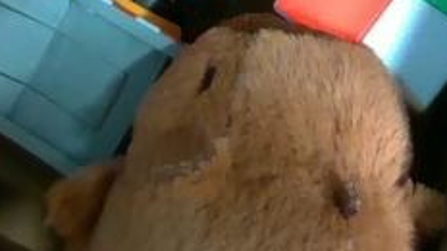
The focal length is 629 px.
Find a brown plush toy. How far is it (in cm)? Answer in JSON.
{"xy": [274, 189], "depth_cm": 13.0}
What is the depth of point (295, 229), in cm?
12.7
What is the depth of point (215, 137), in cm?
13.3
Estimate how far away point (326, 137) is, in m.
0.134
